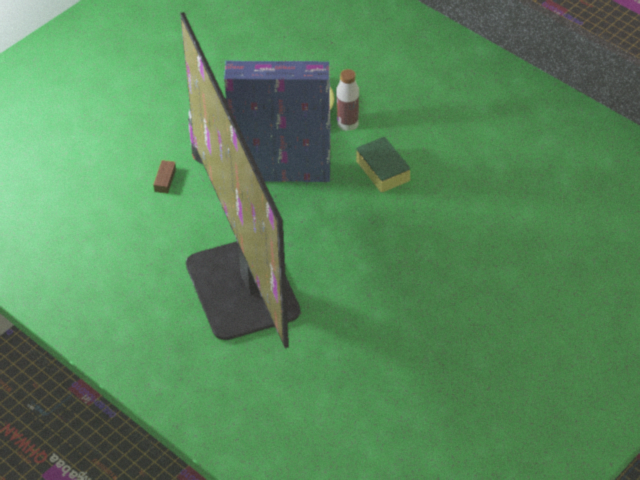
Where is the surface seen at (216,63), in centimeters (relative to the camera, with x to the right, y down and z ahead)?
(-22.2, -37.8, 343.3)

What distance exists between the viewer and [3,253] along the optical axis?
121.50 inches

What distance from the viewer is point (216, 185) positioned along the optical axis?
9.705 feet

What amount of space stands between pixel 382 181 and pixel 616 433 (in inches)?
27.56

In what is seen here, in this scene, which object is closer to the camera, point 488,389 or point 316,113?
point 488,389

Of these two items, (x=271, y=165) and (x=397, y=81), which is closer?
(x=271, y=165)

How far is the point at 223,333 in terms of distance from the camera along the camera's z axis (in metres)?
2.937

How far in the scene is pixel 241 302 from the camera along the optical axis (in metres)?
2.985

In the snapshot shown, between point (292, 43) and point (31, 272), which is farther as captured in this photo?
point (292, 43)

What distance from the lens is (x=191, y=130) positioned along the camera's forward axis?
317.4 cm

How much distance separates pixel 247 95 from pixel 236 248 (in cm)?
29.4

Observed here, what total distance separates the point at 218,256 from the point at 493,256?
0.525 m

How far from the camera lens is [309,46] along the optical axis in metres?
3.464

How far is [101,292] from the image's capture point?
3019mm

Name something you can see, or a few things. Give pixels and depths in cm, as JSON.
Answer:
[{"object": "monitor", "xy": [246, 213], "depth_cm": 274.4}, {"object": "box", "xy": [283, 116], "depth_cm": 306.3}]

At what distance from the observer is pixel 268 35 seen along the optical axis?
3.490 m

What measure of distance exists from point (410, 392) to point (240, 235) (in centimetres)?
41.3

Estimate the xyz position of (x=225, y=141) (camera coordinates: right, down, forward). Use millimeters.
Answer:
(-162, -169, 2749)
